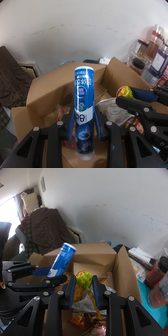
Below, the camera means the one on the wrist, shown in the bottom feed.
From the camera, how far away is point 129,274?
128 mm

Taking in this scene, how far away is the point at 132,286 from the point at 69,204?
0.835m

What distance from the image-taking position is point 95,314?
13.3cm

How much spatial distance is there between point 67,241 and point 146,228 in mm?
661

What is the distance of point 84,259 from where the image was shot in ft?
0.751

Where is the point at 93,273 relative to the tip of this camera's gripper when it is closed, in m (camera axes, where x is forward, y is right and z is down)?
(0.081, 0.023, 0.014)

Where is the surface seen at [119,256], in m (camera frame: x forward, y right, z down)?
(0.186, 0.089, 0.010)

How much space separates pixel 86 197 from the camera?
0.468m

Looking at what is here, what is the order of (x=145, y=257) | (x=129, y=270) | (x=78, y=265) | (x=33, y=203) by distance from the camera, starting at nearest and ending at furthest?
(x=129, y=270)
(x=78, y=265)
(x=145, y=257)
(x=33, y=203)

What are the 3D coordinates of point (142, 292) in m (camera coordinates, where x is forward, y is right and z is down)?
(0.182, 0.194, 0.130)

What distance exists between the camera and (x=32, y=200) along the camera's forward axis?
1.773 m

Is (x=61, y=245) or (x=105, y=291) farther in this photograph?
(x=61, y=245)

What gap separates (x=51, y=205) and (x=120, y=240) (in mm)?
1443

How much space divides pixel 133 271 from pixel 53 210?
76.8 cm

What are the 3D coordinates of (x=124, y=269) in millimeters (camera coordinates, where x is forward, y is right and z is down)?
(149, 86, 36)

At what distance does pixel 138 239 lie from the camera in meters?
0.313

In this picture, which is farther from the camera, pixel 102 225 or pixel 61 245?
pixel 61 245

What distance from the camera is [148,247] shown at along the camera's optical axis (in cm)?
27.7

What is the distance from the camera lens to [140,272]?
0.244m

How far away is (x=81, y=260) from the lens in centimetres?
23.4

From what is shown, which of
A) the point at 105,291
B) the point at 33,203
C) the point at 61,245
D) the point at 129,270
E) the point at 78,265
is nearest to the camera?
the point at 105,291

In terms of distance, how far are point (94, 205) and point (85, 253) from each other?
0.398 metres

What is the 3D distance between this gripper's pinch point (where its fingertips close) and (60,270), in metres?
0.047

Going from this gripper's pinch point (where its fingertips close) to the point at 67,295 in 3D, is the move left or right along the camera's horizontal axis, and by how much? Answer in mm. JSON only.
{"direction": "left", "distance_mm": 18}

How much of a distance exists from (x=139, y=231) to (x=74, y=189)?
59.1 centimetres

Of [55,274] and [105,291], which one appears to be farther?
[55,274]

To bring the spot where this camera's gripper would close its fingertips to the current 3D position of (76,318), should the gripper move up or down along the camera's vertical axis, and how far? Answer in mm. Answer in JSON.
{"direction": "down", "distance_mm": 108}
